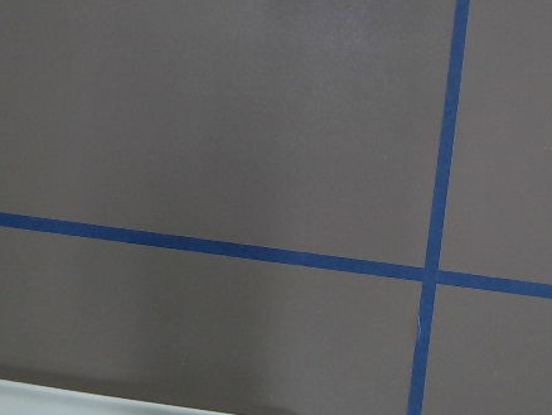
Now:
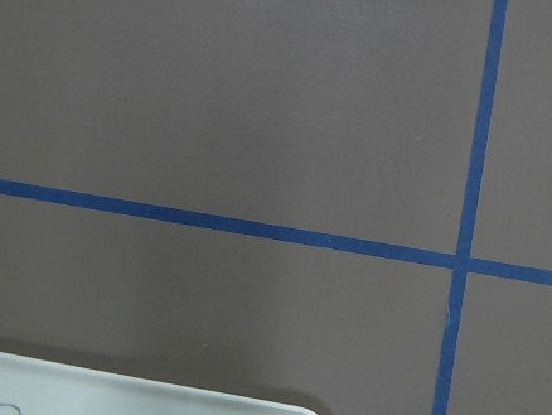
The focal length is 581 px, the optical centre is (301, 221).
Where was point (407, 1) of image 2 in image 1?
[370, 26]
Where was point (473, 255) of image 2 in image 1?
[441, 267]
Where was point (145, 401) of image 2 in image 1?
out of view
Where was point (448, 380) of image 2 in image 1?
[421, 390]
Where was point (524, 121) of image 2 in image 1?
[487, 137]
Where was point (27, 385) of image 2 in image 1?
[12, 408]
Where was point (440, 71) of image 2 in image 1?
[404, 91]
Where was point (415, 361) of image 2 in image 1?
[388, 373]
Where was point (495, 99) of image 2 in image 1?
[458, 116]
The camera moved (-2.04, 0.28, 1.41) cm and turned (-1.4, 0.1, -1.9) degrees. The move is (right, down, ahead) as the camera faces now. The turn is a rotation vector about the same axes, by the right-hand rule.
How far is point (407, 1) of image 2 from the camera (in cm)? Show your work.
Match in image 1: (370, 26)
Lens distortion: small
With the camera's turn undone = (370, 26) rotated by (1.4, -0.1, 1.9) degrees = (376, 13)
Disparity in x = 376 - 407 = -31 px
Pixels from centre = 376 - 301 = 75 px
Depth = (focal length * move right - pixels from centre * move ahead) / disparity = (581 * (-2.04) - 75 * 1.41) / (-31) = (-1185.24 - 105.75) / (-31) = -1290.99 / (-31) = 41.6 cm
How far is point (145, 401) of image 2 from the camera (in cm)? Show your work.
Match in image 1: out of view, so can't triangulate
Depth ~ 39.5 cm
